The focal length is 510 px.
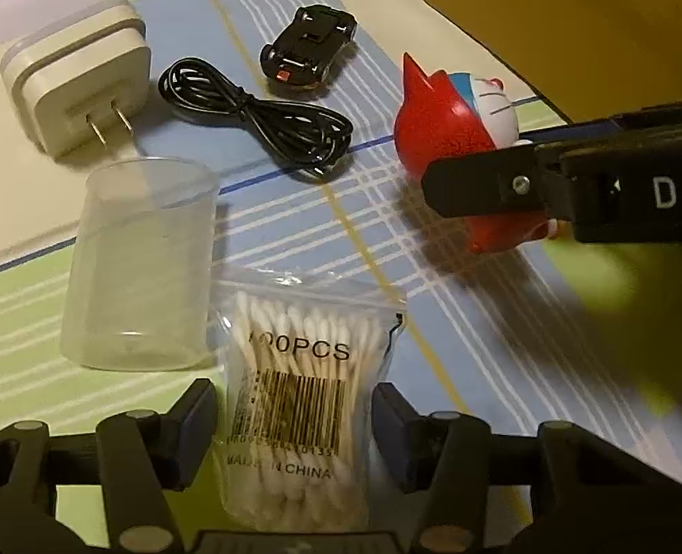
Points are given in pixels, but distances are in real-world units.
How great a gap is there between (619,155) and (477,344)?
108 millimetres

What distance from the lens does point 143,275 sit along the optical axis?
0.168m

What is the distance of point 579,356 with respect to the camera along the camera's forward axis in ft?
0.623

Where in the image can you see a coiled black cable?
[263,118]

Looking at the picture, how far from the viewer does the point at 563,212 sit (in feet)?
0.359

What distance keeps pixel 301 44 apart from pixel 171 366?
6.48 inches

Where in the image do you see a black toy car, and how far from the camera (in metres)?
(308, 49), 0.234 metres

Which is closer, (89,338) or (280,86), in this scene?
(89,338)

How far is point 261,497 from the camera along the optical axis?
0.137 metres

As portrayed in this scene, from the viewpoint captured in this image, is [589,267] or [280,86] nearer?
[589,267]

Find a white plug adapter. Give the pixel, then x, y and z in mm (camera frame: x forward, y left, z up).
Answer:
[81,73], at (166, 97, 77)

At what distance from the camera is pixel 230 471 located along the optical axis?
0.140m

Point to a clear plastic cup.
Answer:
[143,259]

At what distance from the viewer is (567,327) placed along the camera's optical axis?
7.72 inches

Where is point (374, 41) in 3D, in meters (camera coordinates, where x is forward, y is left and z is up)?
(0.274, -0.021, 0.134)

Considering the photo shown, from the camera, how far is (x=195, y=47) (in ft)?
0.833

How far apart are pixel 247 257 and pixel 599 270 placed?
0.154 meters

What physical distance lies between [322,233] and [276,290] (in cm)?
4.4

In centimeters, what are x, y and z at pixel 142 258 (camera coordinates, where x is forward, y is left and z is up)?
(17.0, 6.9, 0.6)

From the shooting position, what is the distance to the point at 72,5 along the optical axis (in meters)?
0.267
